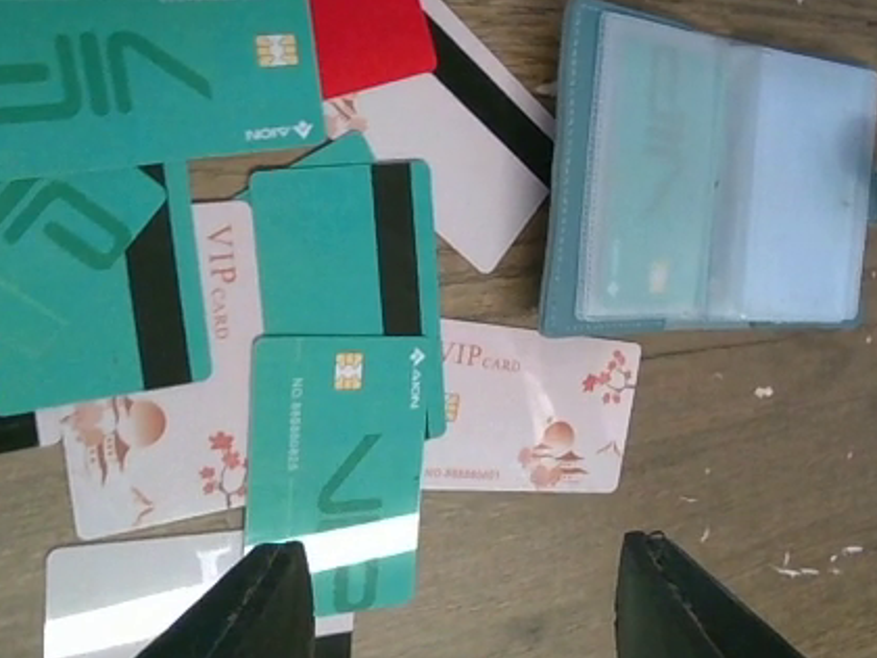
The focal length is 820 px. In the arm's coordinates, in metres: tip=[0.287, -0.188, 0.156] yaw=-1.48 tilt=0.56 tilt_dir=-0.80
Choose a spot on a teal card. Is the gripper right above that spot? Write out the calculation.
Teal card: at (335, 416)
Going straight down, the gripper lands at: (231, 373)
Offset right in the image ≈ 0.030 m
Offset up in the image ≈ -0.016 m
Image right, in the arm's axes = (cos(yaw), sin(yaw)) = (cos(-1.48), sin(-1.48)) = (0.091, -0.996)
Image up, in the arm's axes = (-sin(yaw), cos(yaw)) = (0.996, 0.091)
Move = offset right * image right + offset up * image up = 0.030 * (0.091, -0.996) + (-0.016) * (0.996, 0.091) = (-0.013, -0.031) m
New position = tip + move = (0.287, -0.188) + (-0.013, -0.031) = (0.274, -0.219) m
Distance to move = sqrt((-0.013)^2 + (-0.031)^2) = 0.034 m
Lined up (within 0.02 m)? 0.034 >= 0.02, so no
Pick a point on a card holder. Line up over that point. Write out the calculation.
Card holder: at (715, 189)
Going straight down, the gripper lands at: (231, 373)
Offset right in the image ≈ 0.162 m
Offset up in the image ≈ 0.051 m
Image right, in the arm's axes = (cos(yaw), sin(yaw)) = (cos(-1.48), sin(-1.48)) = (0.091, -0.996)
Image up, in the arm's axes = (-sin(yaw), cos(yaw)) = (0.996, 0.091)
Move = offset right * image right + offset up * image up = 0.162 * (0.091, -0.996) + 0.051 * (0.996, 0.091) = (0.066, -0.157) m
New position = tip + move = (0.287, -0.188) + (0.066, -0.157) = (0.353, -0.345) m
Distance to move = sqrt(0.066^2 + (-0.157)^2) = 0.170 m
Lined up before the move (within 0.02 m)? 0.170 >= 0.02, so no
